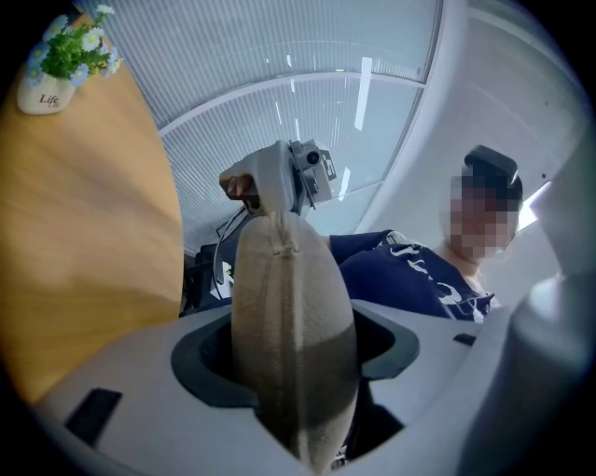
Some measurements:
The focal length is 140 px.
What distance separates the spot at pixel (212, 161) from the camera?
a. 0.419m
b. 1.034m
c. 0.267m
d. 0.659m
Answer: d. 0.659m
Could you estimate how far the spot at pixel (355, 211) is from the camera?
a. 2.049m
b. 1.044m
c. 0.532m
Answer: a. 2.049m
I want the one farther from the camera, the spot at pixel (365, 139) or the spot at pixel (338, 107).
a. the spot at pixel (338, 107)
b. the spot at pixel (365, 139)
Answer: b. the spot at pixel (365, 139)
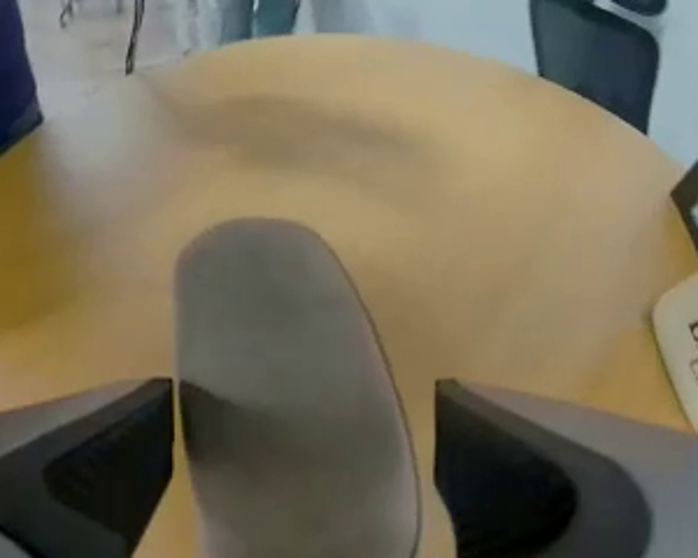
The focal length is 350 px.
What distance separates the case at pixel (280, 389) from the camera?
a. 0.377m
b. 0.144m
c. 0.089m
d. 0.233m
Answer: c. 0.089m
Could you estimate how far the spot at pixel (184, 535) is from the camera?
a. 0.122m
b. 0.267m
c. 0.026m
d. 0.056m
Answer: a. 0.122m
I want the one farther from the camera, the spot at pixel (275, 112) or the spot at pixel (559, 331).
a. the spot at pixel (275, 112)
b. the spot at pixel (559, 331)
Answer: a. the spot at pixel (275, 112)
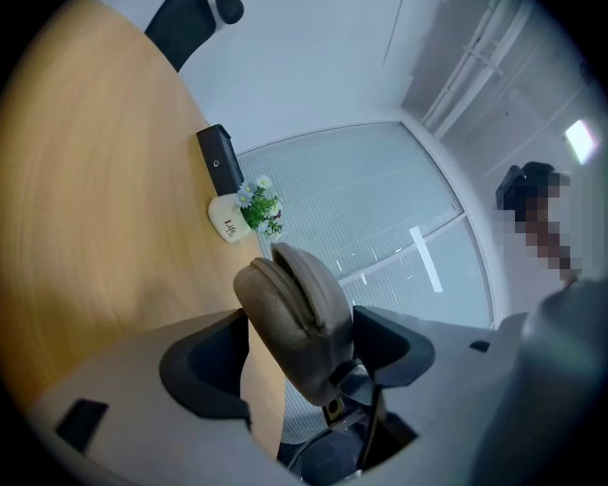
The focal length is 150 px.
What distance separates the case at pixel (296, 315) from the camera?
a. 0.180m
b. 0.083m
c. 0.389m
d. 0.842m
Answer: b. 0.083m
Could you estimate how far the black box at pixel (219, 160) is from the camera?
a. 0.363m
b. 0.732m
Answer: a. 0.363m
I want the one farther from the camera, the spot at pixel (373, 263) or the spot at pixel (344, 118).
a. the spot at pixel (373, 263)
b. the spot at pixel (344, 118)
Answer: b. the spot at pixel (344, 118)
